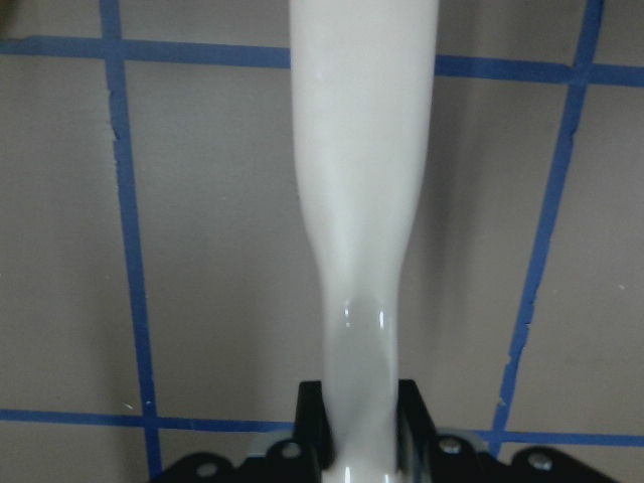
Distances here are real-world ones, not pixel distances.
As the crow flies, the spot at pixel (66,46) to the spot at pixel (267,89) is 4.1 inches.
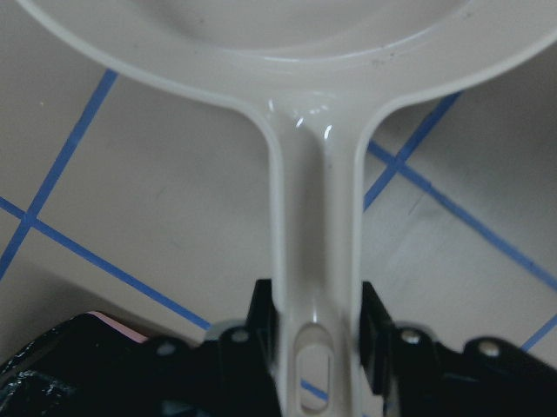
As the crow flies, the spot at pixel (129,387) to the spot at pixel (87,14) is 5.0 inches.
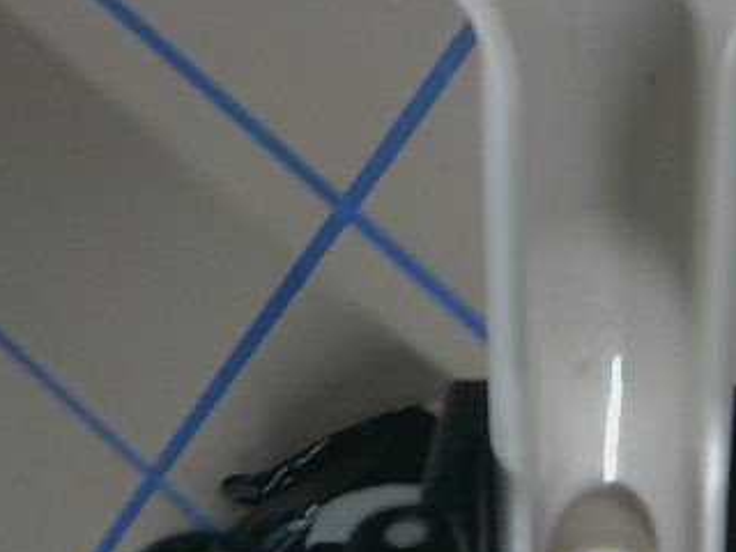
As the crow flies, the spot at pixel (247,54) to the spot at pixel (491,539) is 15.5 inches.
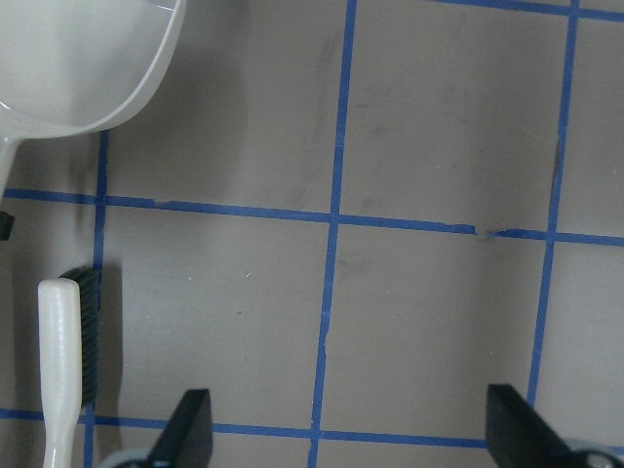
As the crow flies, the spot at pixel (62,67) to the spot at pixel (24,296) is 9.5 inches.
